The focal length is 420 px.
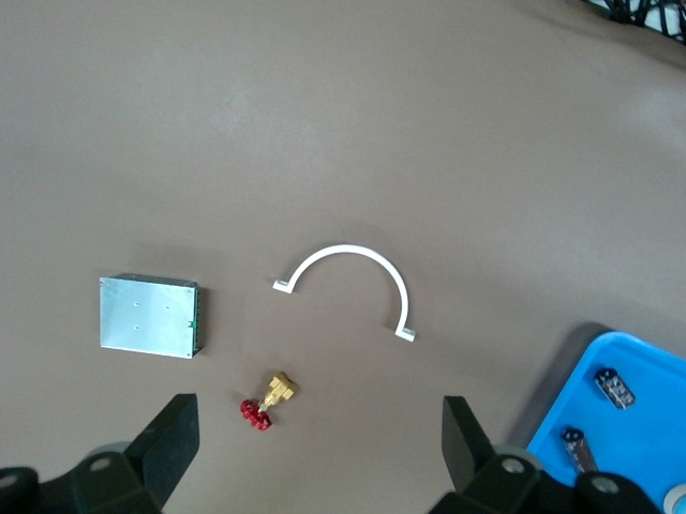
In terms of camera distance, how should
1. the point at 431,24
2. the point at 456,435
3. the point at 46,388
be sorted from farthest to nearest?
the point at 46,388, the point at 431,24, the point at 456,435

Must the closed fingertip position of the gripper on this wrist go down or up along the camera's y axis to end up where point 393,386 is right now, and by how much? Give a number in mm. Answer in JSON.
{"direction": "down", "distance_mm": 113}

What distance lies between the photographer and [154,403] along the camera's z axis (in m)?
0.610

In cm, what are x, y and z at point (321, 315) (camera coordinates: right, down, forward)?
(-3.5, 7.4, 57.5)

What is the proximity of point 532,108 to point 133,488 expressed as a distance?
1.854 feet

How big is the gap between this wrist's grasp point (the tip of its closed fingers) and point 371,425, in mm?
467

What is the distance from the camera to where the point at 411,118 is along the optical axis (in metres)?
0.528

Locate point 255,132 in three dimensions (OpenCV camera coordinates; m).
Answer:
(-0.119, -0.169, 0.542)

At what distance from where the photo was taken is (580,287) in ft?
1.795

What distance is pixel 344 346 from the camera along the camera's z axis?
580mm

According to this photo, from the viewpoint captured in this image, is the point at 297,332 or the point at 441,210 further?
the point at 297,332

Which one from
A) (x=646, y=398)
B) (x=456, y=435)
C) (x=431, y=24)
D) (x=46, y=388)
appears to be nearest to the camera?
(x=456, y=435)

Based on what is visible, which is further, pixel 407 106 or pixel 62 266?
pixel 62 266

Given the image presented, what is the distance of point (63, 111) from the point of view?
55.2 centimetres

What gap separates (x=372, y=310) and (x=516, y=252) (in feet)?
0.672

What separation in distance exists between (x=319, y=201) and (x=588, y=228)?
35.2 cm

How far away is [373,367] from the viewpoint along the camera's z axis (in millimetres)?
582

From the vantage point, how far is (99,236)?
0.576 meters

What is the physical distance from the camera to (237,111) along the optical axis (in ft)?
1.770

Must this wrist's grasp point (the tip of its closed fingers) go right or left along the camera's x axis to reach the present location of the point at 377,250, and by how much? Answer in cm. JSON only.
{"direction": "right", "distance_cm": 5.2}

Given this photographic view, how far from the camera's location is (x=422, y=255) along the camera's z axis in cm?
55.3

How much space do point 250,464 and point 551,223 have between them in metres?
0.546

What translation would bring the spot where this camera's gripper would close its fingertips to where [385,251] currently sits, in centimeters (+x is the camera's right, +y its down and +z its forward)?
(6.2, -7.6, 39.1)

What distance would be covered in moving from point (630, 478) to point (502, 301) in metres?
0.314

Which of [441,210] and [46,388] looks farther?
[46,388]

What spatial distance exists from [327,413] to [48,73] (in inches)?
23.52

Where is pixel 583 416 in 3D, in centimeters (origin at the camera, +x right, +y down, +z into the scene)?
(32.7, 21.3, 56.8)
